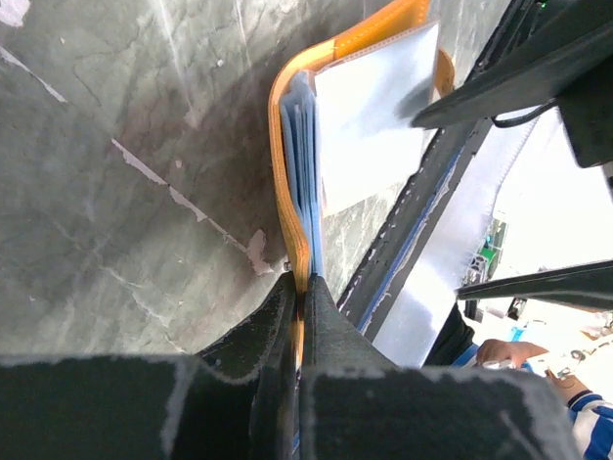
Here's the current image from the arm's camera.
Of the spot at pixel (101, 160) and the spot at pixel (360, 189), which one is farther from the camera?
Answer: spot at pixel (360, 189)
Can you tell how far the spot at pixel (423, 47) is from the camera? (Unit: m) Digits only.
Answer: 0.172
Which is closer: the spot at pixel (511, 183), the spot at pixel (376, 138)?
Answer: spot at pixel (376, 138)
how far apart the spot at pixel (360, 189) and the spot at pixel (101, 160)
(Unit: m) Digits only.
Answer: 0.133
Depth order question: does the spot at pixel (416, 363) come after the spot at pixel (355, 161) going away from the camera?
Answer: Yes
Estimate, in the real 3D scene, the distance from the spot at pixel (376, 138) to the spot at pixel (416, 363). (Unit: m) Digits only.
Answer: 0.610
